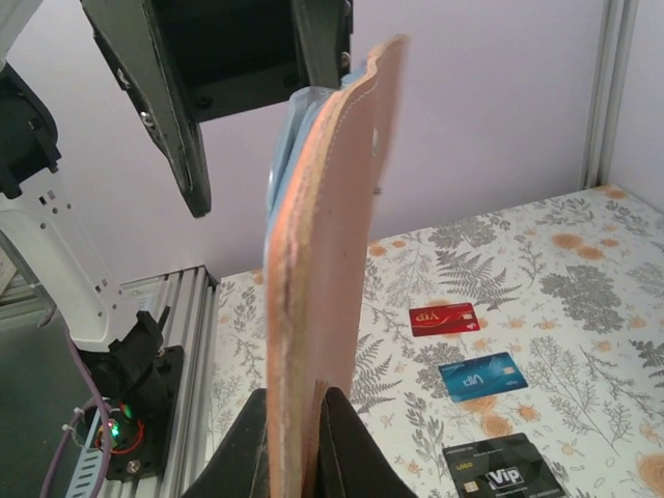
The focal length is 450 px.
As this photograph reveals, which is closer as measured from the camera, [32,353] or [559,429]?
[559,429]

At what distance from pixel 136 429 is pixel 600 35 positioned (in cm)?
86.1

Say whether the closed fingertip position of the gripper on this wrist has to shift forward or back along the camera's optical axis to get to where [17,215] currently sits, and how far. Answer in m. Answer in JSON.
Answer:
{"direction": "forward", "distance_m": 0.268}

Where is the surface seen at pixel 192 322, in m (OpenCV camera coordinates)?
(-0.225, 0.118, 0.699)

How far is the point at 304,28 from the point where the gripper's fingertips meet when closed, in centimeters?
11.1

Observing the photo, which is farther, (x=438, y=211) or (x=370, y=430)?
(x=438, y=211)

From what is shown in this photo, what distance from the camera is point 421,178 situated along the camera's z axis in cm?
79.4

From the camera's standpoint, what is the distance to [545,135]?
78.5 centimetres

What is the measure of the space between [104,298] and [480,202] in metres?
0.65

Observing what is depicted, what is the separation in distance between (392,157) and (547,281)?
0.31m

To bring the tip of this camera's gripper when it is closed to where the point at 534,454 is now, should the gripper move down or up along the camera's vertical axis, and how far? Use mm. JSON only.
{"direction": "down", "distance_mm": 166}

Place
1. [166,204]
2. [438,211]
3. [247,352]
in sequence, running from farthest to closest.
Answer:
[438,211] → [166,204] → [247,352]

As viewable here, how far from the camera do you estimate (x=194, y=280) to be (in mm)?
793

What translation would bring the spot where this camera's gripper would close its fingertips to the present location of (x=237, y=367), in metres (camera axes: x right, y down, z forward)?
(-0.126, 0.130, 0.513)

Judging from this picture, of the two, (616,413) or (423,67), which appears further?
(423,67)

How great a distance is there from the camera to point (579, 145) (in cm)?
80.4

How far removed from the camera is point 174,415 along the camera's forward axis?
55.3cm

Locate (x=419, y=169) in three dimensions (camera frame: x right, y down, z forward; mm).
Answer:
(149, -136, 784)

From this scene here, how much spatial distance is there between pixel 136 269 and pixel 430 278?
53.3 cm

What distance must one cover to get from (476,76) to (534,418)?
0.51 meters

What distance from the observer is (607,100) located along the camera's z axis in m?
0.75

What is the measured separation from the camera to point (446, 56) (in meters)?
0.69

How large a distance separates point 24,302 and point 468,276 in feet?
2.73

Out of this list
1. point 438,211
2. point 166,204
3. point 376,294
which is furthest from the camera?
point 438,211

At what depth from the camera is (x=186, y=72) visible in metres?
0.18

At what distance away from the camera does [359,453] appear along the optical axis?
0.212 feet

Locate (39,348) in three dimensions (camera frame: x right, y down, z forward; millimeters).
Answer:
(-494, 168, 708)
